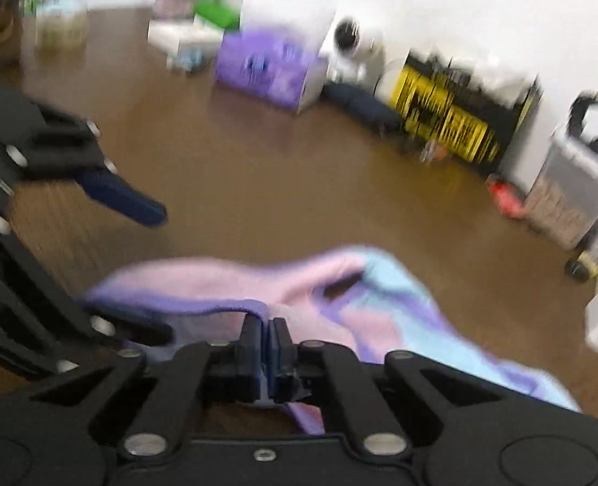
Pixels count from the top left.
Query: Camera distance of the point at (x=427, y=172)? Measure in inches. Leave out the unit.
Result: 19.2
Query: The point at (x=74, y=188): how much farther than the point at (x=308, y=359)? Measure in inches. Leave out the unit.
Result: 7.7
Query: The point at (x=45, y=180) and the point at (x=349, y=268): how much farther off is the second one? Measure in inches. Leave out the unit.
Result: 4.4
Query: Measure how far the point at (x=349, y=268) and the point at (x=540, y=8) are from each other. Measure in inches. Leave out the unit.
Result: 19.4
